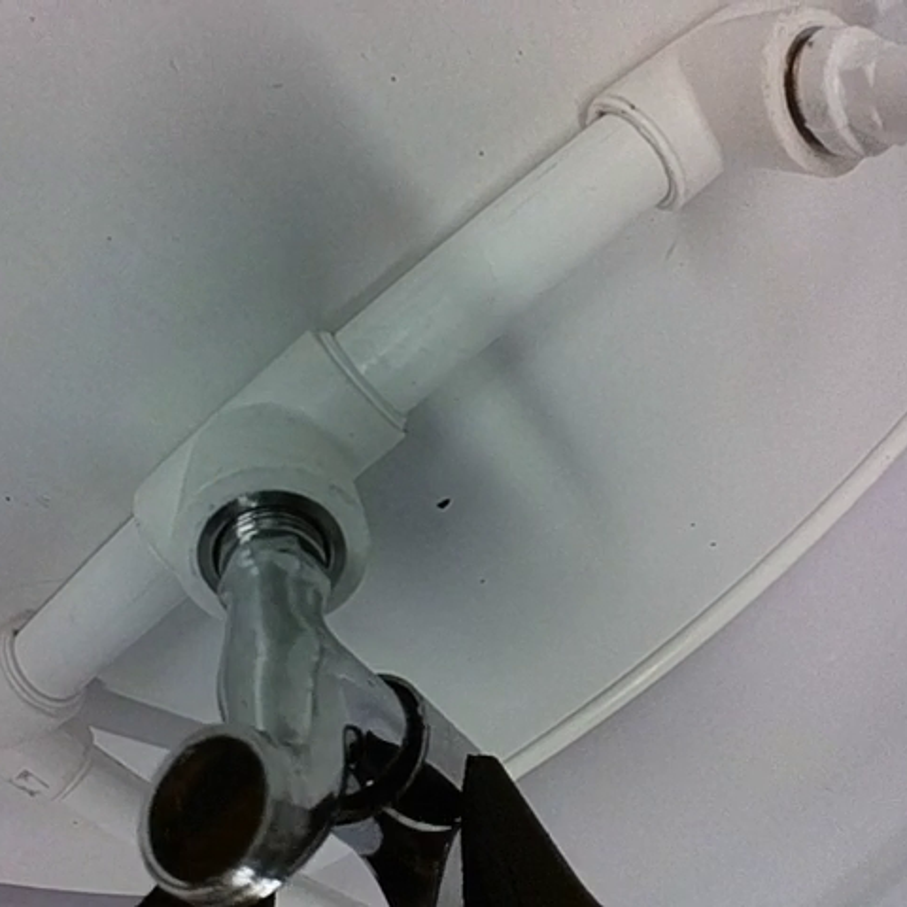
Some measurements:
Forward gap along the approach axis between gripper tips and the tee fitting at [261, 473]?
Answer:
Around 4.1 cm
Gripper needs to go left or right to reach the tee fitting at [261, 473]?
Answer:
Left
which direction should the robot hand go, and how much, to face the silver faucet at [261, 701] straight on
Answer:
1.7 cm to the left and 2.2 cm up
Tell me whether the tee fitting at [261, 473] is above or below the gripper axis in the wrist view, and how far.
Answer:
3.3 cm up
